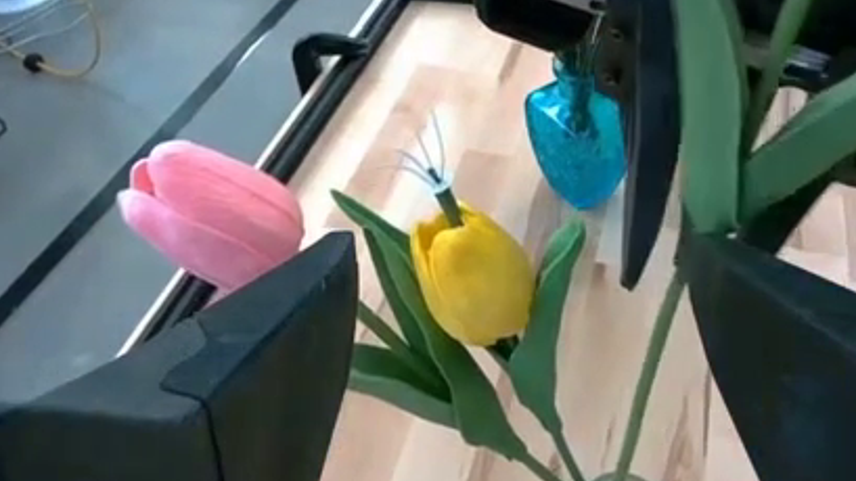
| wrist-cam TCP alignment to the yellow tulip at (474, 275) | 0.8 centimetres to the left; 4.2 centimetres down. |
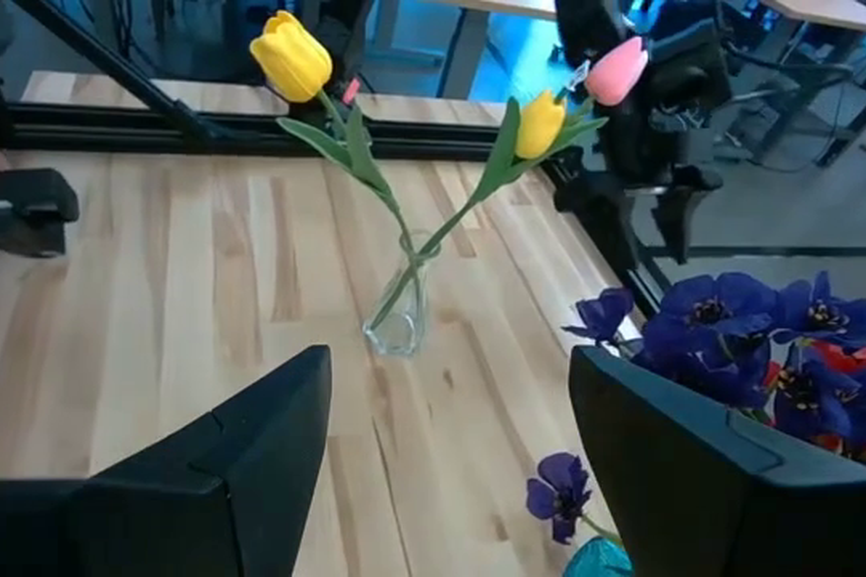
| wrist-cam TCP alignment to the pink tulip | 13.6 centimetres to the right; 6.9 centimetres up. |
